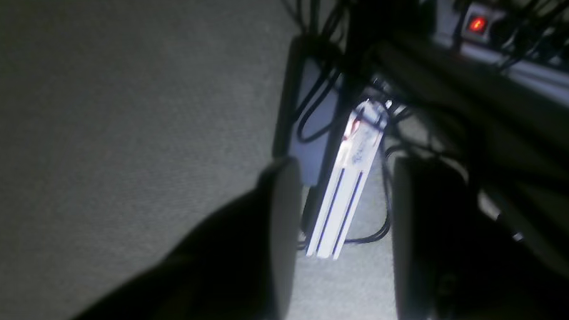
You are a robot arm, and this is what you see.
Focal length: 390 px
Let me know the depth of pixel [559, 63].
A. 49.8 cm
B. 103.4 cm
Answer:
A.
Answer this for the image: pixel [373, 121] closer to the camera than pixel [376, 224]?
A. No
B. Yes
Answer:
B.
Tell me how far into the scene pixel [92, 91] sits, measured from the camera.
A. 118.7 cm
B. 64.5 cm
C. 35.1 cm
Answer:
B.
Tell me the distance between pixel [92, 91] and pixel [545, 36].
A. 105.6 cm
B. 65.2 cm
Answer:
B.
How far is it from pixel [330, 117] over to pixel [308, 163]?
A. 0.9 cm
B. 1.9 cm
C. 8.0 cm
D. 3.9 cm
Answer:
C.
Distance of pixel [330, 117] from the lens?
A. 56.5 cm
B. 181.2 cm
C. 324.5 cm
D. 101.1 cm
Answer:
A.
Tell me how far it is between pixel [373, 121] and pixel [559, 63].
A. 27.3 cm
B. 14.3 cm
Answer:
A.
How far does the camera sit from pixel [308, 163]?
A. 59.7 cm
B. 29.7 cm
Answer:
A.
